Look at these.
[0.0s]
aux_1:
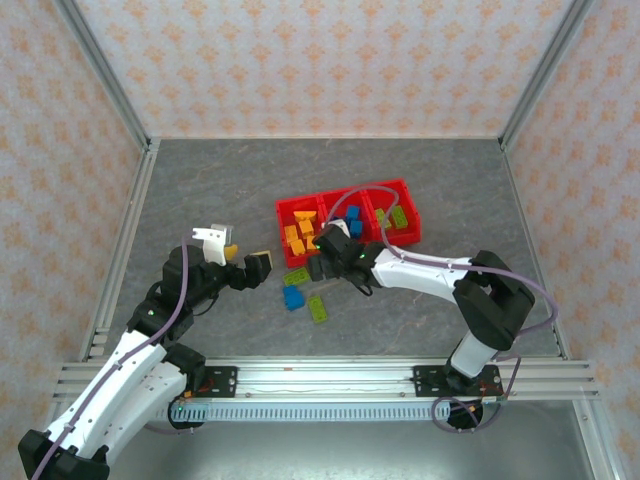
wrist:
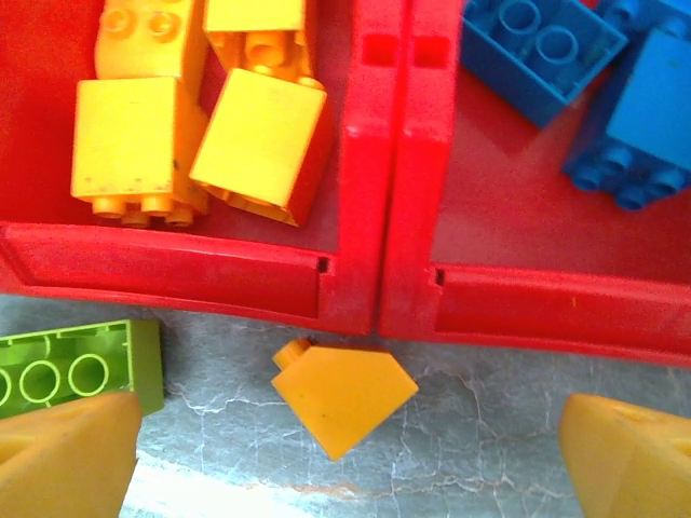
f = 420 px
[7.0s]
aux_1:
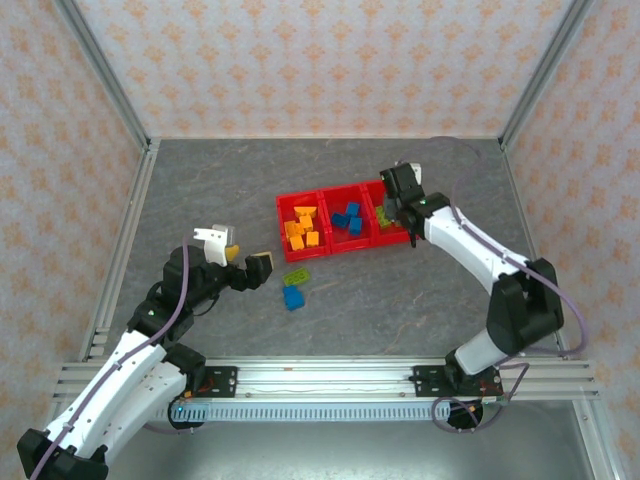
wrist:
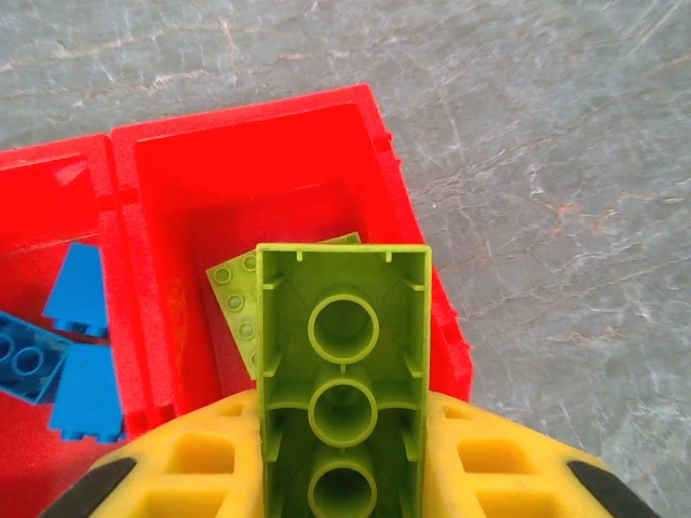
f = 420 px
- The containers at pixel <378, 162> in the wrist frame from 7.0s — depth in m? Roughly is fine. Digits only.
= 0.19
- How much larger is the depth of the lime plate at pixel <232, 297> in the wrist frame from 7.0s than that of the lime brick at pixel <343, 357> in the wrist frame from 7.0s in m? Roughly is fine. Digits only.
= 0.14
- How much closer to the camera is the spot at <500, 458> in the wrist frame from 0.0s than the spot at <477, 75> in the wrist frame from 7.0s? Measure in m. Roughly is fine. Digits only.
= 0.16
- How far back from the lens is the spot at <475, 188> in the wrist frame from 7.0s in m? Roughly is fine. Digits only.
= 0.28
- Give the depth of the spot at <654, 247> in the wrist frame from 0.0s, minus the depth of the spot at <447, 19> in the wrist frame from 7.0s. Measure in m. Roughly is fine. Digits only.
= -0.17
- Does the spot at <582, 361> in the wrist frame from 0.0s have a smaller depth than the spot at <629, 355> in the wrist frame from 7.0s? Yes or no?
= yes
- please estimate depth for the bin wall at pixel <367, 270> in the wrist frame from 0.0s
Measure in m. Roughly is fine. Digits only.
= 0.10
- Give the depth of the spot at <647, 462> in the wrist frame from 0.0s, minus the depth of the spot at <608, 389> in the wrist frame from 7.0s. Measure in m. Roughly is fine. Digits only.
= -0.18
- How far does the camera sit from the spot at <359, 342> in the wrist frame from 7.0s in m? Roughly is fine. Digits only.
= 0.08
